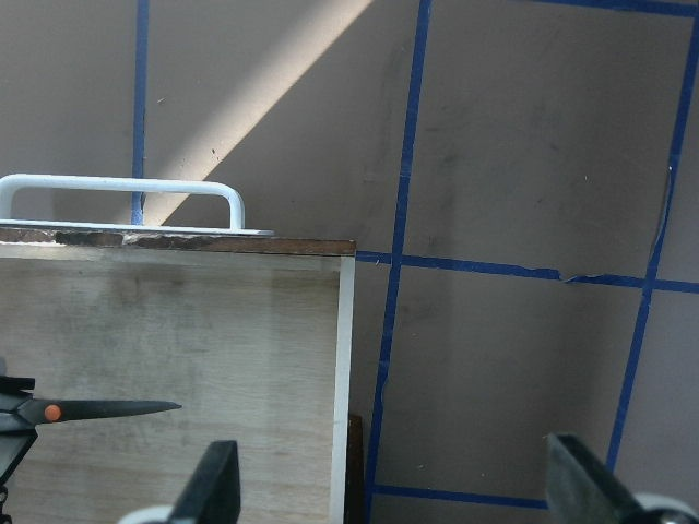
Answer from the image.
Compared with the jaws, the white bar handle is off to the left.
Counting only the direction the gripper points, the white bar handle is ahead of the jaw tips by 0.174 meters.
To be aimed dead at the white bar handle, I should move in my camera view up.
